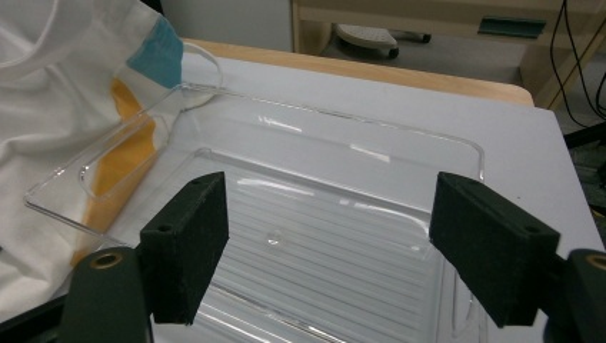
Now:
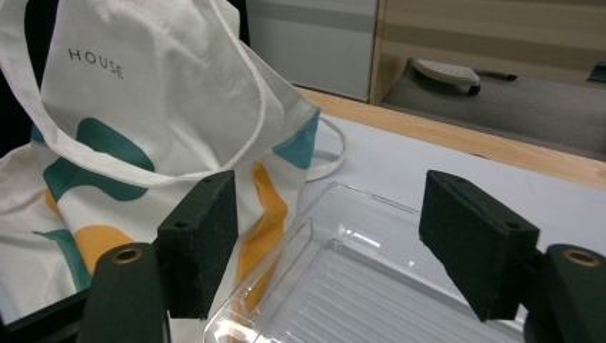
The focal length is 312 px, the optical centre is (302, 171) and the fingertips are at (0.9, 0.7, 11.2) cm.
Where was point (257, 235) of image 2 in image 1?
[122, 144]
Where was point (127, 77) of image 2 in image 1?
out of view
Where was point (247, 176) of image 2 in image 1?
[104, 90]
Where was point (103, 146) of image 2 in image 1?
out of view
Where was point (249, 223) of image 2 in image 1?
[99, 125]
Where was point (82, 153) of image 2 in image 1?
out of view
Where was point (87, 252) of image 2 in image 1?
out of view
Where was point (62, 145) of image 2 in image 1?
out of view
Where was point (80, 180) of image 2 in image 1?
out of view
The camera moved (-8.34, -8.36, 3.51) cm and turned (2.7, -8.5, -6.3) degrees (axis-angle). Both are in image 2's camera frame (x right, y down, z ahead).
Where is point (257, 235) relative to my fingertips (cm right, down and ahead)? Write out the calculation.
In image 1: (122, 144)
Lens distortion: small
With the camera's turn undone = (122, 144) rotated by (-2.7, 8.5, 6.3) degrees = (183, 144)
Disparity in y = 144 - 235 = -91 px
Pixels from centre = 144 - 171 = -27 px
Depth = (focal length * move down - pixels from centre * move ahead) / disparity = (312 * (-8.36) - (-27) * 3.51) / (-91) = (-2608.32 - (-94.77)) / (-91) = -2513.55 / (-91) = 27.6 cm
Right of the camera = (x - centre x) * depth / focal length = (257 - 302) * 27.6 / 312 = -4.0 cm
Down from the camera = (y - centre y) * depth / focal length = (235 - 171) * 27.6 / 312 = 5.7 cm
Offset = (right, down, depth) - fingertips = (-4.0, 5.7, 27.6) - (0.9, 0.7, 11.2) = (-4.9, 5.0, 16.4) cm
Between the fingers? no
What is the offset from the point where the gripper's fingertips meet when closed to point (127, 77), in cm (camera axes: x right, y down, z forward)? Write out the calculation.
In image 1: out of view, so can't triangulate
Depth ≈ 23.1 cm
Right of the camera = (x - centre x) * depth / focal length = (127 - 302) * 23.1 / 312 = -13.0 cm
Down from the camera = (y - centre y) * depth / focal length = (77 - 171) * 23.1 / 312 = -7.0 cm
Offset = (right, down, depth) - fingertips = (-13.0, -7.0, 23.1) - (0.9, 0.7, 11.2) = (-13.9, -7.7, 11.9) cm
Between the fingers? no
